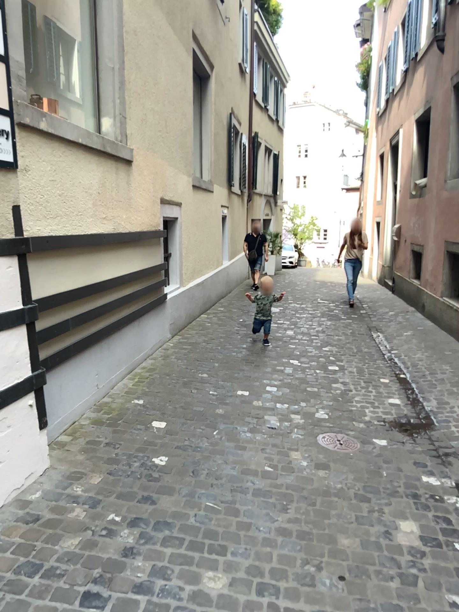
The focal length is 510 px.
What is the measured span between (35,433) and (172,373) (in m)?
2.17

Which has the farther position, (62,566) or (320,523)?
(320,523)

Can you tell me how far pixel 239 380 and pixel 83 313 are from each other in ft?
5.49

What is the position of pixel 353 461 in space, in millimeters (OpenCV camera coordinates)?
(776, 1004, 3143)

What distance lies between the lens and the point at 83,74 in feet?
14.3

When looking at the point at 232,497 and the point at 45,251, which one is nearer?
the point at 232,497

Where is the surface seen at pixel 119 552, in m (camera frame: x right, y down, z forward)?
(-0.45, 1.04, 2.09)

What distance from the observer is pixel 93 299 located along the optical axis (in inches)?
148

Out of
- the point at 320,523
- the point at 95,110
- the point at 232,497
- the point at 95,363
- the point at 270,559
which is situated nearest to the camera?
the point at 270,559

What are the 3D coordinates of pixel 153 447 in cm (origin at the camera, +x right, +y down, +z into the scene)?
(-46, 91, 312)

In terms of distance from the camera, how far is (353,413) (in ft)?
13.0

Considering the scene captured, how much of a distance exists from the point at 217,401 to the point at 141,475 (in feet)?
4.49

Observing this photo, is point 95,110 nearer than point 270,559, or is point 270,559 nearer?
point 270,559

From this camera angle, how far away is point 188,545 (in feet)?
7.17

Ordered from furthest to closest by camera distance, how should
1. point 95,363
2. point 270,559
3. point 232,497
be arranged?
point 95,363, point 232,497, point 270,559

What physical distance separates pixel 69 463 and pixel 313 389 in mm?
2358

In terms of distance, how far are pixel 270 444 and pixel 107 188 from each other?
235cm

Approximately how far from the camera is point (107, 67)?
4348 millimetres

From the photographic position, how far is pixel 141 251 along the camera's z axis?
4.93 metres

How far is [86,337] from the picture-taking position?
363 cm

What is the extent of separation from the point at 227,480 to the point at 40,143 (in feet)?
7.23

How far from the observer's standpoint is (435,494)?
2799 mm

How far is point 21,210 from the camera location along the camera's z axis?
2.77 m
